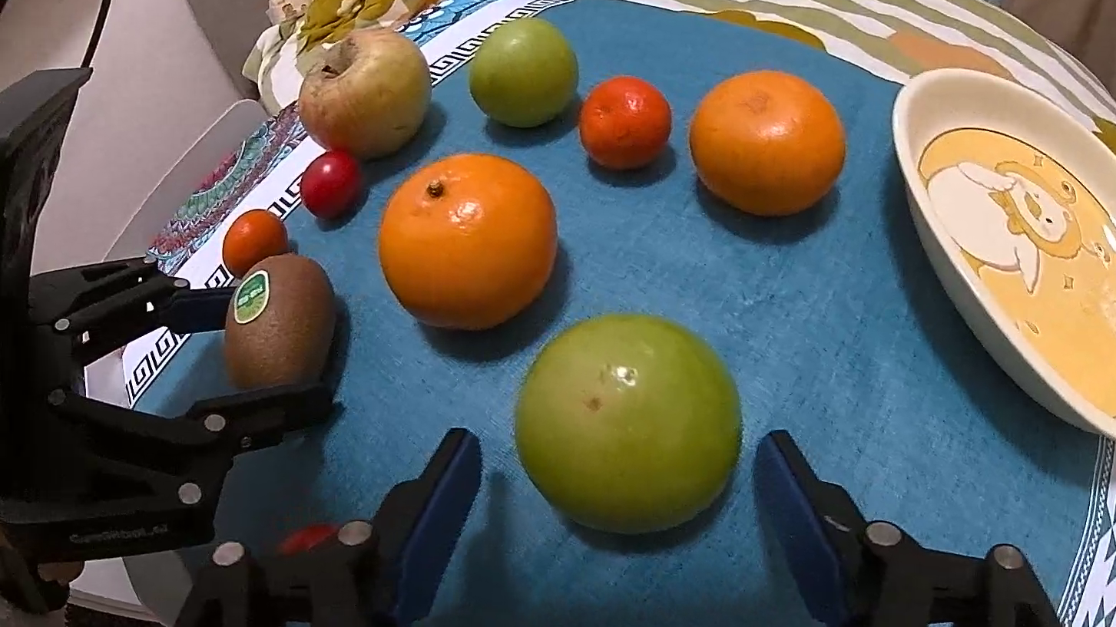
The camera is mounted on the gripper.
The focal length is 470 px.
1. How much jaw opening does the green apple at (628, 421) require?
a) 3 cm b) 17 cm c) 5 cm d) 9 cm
c) 5 cm
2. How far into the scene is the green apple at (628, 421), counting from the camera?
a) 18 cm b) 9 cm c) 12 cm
b) 9 cm
